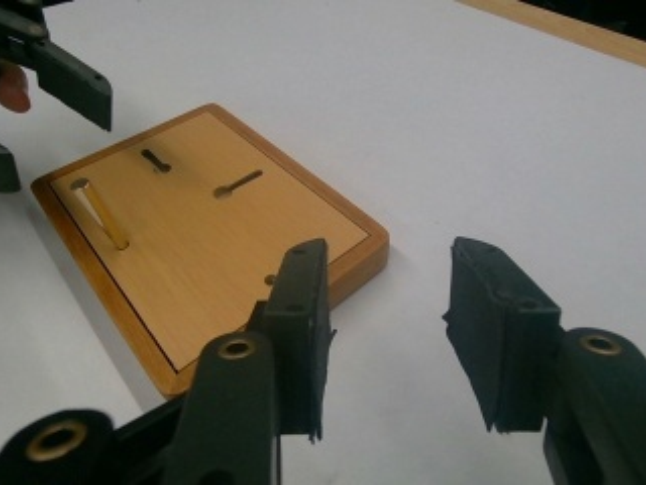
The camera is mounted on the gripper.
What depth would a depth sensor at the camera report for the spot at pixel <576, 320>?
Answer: about 19.2 cm
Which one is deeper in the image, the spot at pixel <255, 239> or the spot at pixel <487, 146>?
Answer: the spot at pixel <487, 146>
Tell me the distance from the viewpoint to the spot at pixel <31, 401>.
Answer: about 19.3 cm
